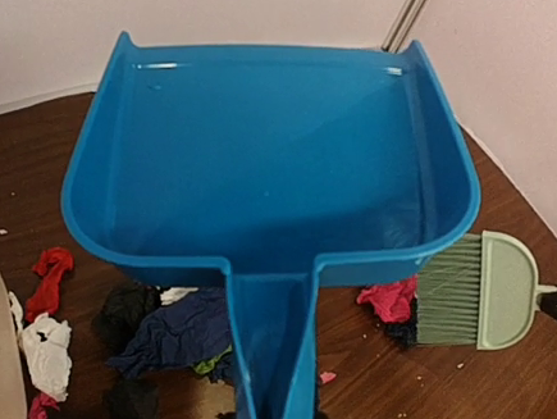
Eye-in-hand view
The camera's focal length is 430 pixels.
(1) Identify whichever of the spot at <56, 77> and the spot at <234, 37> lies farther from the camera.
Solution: spot at <234, 37>
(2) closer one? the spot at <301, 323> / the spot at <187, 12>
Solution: spot at <301, 323>
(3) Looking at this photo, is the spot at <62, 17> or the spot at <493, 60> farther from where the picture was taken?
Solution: spot at <493, 60>
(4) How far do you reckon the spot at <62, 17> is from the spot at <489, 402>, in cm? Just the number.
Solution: 67
